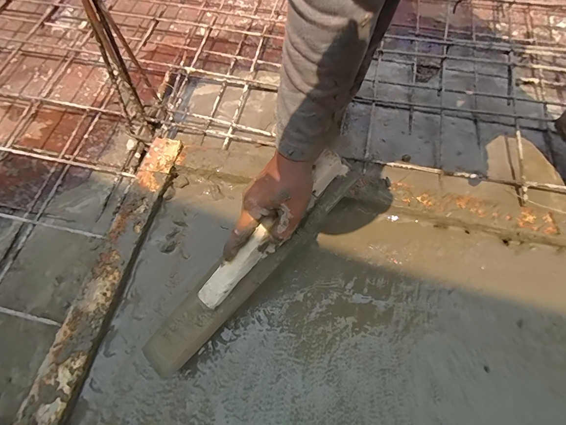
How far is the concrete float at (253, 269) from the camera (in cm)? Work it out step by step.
Opposite edges: (337, 154), (142, 351)
Real span ≈ 37.7 cm
Span in pixels = √((337 - 142)² + (351 - 154)²) = 277 px
Focal length ≈ 300 px
Distance = focal length · real span / span in pixels = 300 · 37.7 / 277 = 40.8 cm
